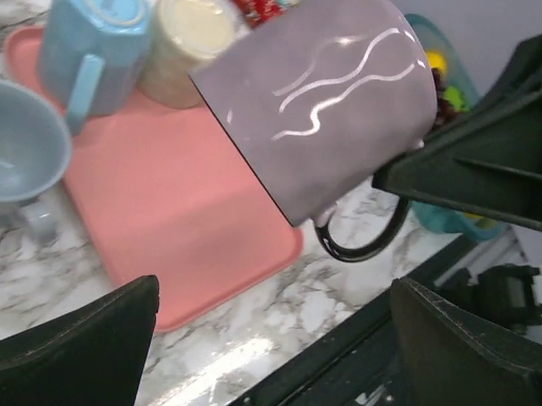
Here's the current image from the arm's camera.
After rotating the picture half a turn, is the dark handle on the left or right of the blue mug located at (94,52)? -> left
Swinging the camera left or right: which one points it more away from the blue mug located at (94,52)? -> right
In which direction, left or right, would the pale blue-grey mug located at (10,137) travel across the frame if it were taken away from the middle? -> left
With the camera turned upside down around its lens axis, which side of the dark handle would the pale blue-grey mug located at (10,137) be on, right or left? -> right
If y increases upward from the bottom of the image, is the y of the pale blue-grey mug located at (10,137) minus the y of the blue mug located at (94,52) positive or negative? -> negative
